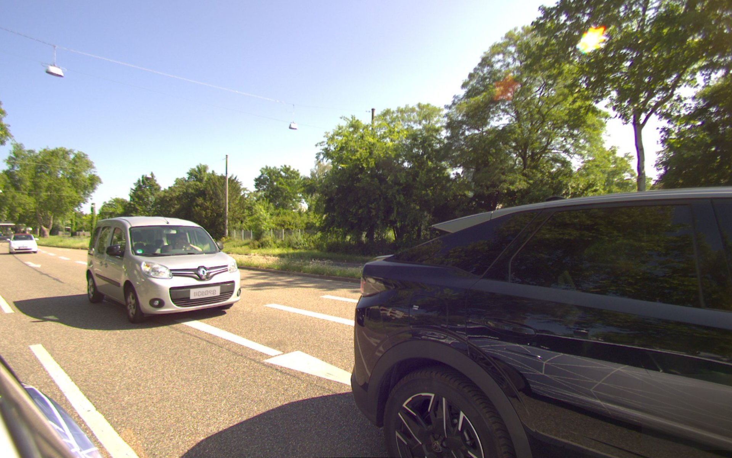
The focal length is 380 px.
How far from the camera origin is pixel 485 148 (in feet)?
59.1

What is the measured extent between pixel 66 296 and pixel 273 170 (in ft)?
179

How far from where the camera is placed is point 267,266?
14.3m

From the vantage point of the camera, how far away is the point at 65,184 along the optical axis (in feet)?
236

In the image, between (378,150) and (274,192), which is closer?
(378,150)

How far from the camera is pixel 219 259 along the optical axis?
6976mm

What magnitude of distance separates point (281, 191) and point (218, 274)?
200 ft

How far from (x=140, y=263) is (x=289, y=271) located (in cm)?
722

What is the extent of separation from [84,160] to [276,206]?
1963 inches

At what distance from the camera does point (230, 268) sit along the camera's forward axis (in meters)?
7.17

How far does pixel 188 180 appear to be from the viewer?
58345mm

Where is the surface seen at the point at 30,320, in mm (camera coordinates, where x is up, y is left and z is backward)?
(-1542, 5655, -6516)

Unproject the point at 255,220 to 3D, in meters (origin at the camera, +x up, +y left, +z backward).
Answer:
(0.81, 11.51, -41.73)

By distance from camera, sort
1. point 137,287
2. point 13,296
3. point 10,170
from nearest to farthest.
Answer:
point 137,287 < point 13,296 < point 10,170

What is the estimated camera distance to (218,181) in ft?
166

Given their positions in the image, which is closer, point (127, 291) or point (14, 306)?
point (127, 291)

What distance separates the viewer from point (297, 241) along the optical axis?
34.1 meters

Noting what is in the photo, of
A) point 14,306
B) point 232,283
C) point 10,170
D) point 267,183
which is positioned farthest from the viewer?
point 10,170

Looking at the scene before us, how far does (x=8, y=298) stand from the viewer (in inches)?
349

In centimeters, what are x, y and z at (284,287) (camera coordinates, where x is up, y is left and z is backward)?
(-158, 205, -1029)

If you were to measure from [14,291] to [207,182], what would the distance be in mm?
46995

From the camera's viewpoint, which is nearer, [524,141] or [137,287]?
[137,287]

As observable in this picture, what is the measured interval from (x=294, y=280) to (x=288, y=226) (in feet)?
135
